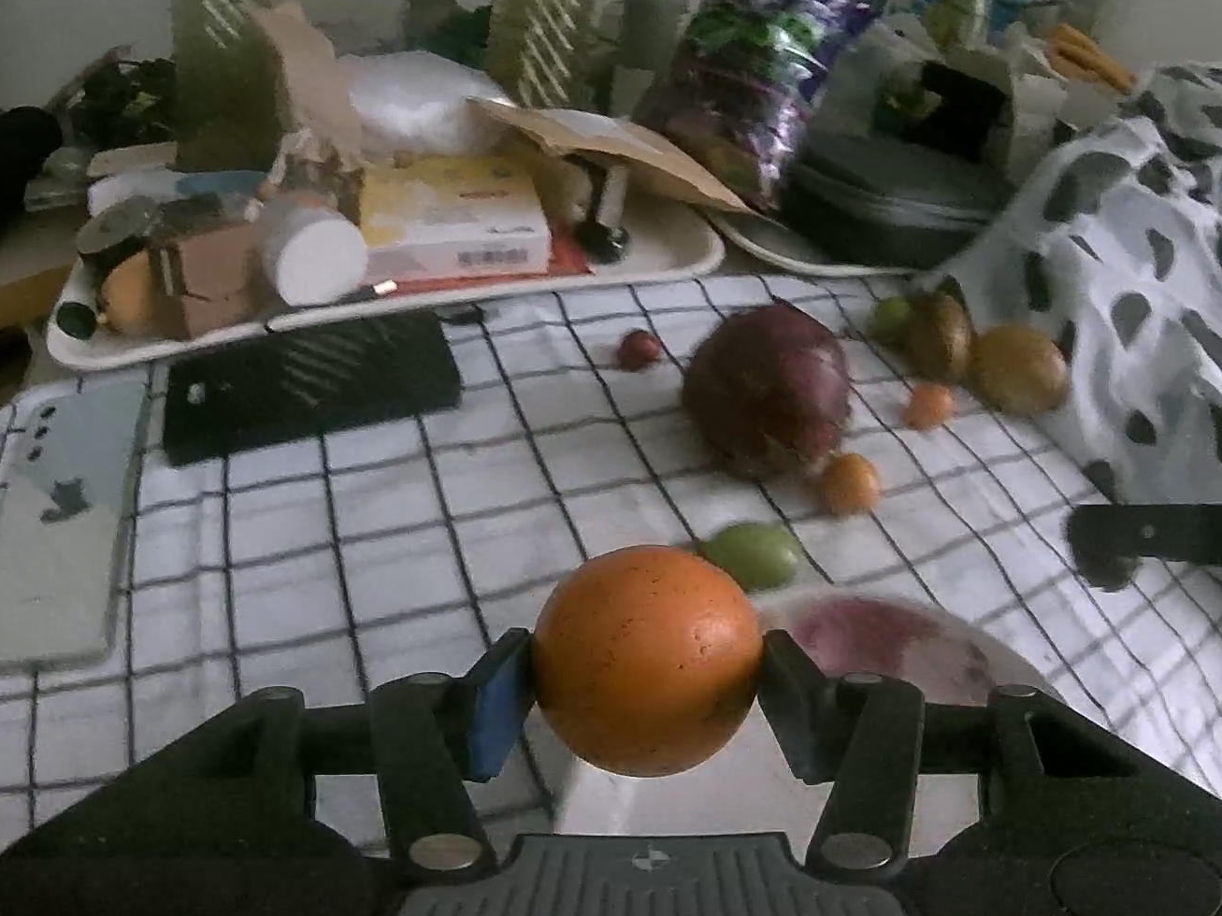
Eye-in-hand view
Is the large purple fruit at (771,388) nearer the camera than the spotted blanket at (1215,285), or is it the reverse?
the large purple fruit

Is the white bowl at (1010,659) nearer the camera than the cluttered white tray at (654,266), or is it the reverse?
the white bowl

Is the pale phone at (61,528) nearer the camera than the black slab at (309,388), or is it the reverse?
the pale phone

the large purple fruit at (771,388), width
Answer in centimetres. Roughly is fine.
7 cm

